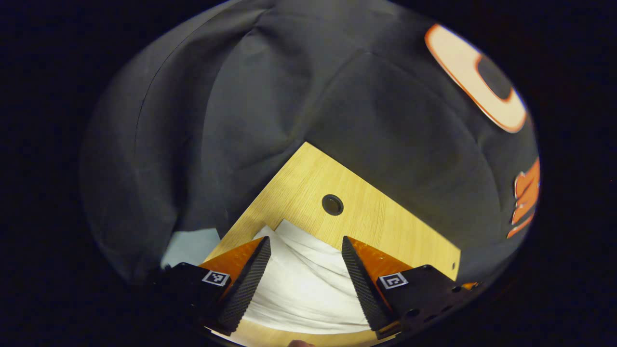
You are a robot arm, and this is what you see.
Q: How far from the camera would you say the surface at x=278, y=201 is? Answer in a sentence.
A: The range from the camera to the surface at x=278, y=201 is 26.4 centimeters.
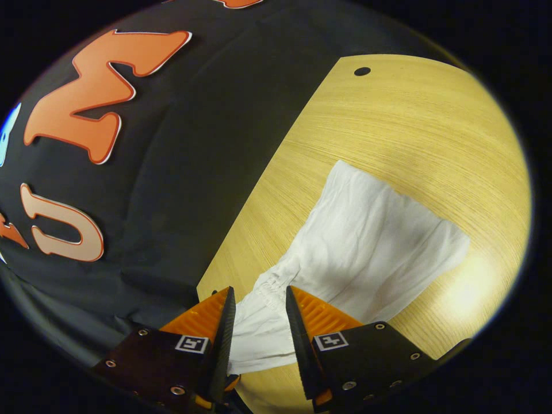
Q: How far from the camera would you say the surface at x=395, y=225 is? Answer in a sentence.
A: The range from the camera to the surface at x=395, y=225 is 17.8 centimeters.
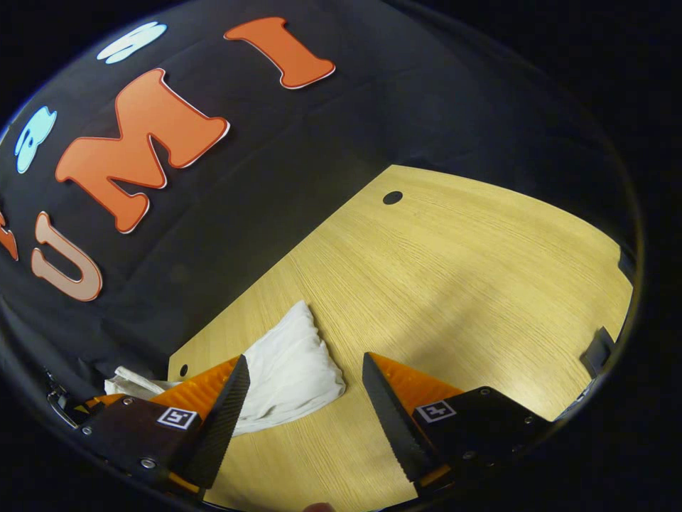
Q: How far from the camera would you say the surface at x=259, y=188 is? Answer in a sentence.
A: The range from the camera to the surface at x=259, y=188 is 47.7 centimeters.
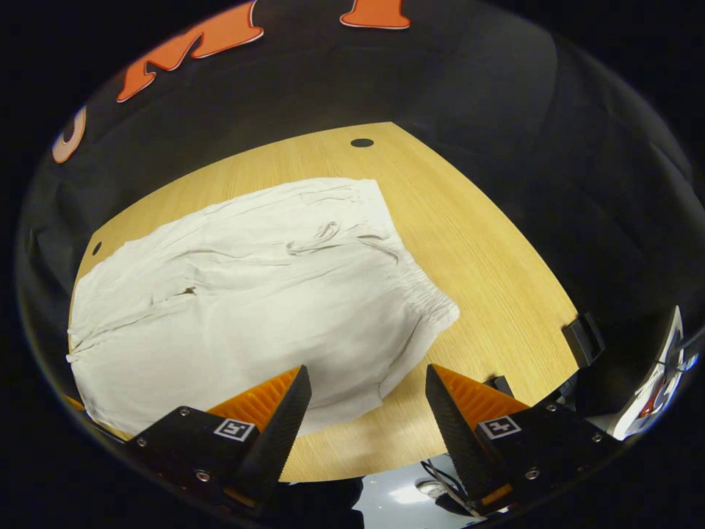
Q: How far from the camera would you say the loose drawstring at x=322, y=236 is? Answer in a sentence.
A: The range from the camera to the loose drawstring at x=322, y=236 is 30.4 centimeters.
